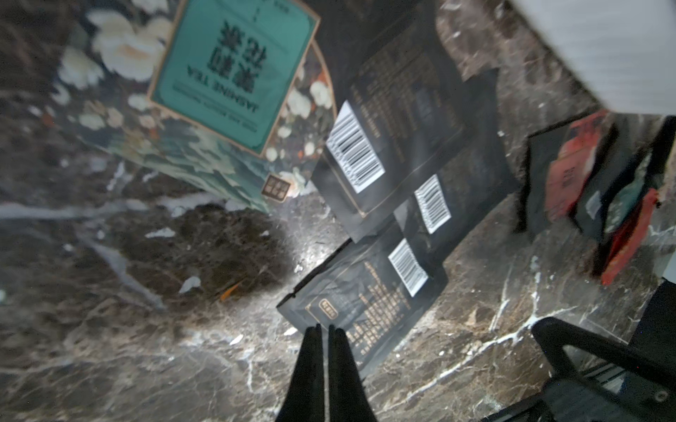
Find which of pixel (x=404, y=191) and pixel (x=104, y=168) lies farther from the camera. Answer in a sentence.
Answer:
Comparing pixel (x=404, y=191) with pixel (x=104, y=168), the object at greater depth is pixel (x=404, y=191).
Pixel (x=113, y=296) — depth? Answer in a sentence.
Answer:
The z-distance from the camera to pixel (x=113, y=296) is 3.4 inches.
What depth does the camera see pixel (x=291, y=71) at? Answer in a sentence.
Answer:
The z-distance from the camera to pixel (x=291, y=71) is 3.4 inches.
For my depth test, please say which of pixel (x=198, y=346) and pixel (x=73, y=321) is the farther object. Answer in a sentence.
Answer:
Between pixel (x=198, y=346) and pixel (x=73, y=321), the more distant from the lens is pixel (x=198, y=346).
